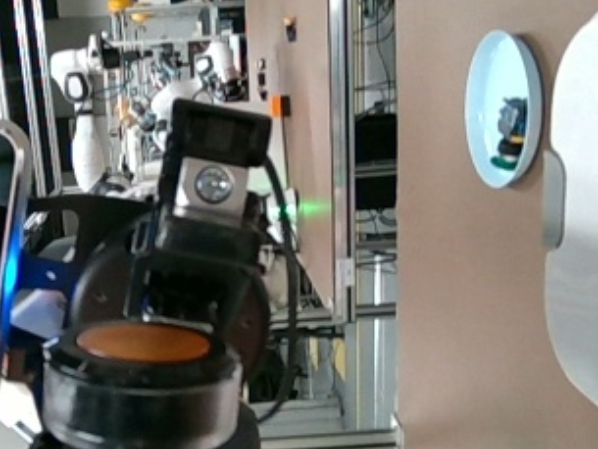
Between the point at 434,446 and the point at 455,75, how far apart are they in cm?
64.2

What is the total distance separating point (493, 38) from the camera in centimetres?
99.8

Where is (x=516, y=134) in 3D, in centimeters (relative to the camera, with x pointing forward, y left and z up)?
(95.5, -25.6, 10.7)

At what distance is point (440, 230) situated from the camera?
1289mm

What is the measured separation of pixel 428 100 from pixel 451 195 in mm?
184

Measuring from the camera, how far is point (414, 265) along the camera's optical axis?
1439mm

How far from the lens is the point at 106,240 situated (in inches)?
11.37

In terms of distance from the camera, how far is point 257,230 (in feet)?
0.916

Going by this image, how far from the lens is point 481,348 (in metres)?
1.134

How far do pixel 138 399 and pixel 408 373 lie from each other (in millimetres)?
1436

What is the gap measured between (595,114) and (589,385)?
0.168 metres

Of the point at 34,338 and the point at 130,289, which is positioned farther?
the point at 34,338

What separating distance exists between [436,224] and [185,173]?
1070mm

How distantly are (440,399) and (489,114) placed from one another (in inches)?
21.01

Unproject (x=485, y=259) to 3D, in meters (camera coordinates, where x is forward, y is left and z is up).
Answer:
(1.101, -0.254, -0.050)

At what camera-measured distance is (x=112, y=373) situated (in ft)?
0.434

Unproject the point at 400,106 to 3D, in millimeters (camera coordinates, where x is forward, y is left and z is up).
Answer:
(1476, -186, 221)

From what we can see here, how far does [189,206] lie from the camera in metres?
0.270

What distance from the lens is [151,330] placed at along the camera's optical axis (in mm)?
163
